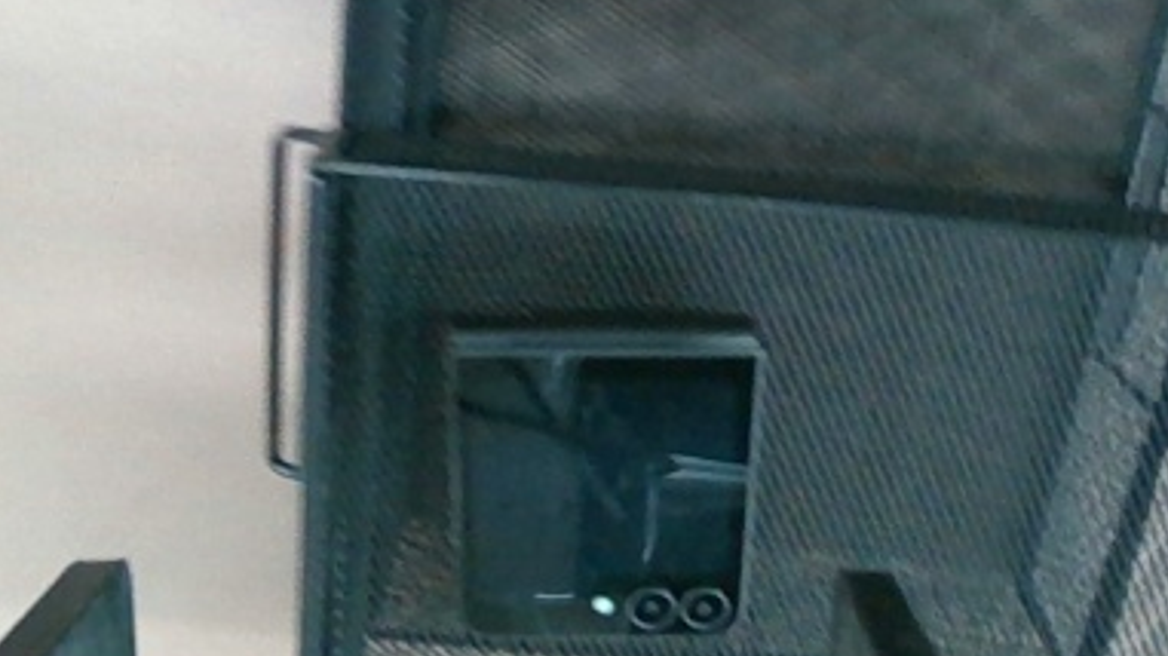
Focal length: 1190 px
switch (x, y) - Not in this picture
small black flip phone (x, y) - (602, 479)
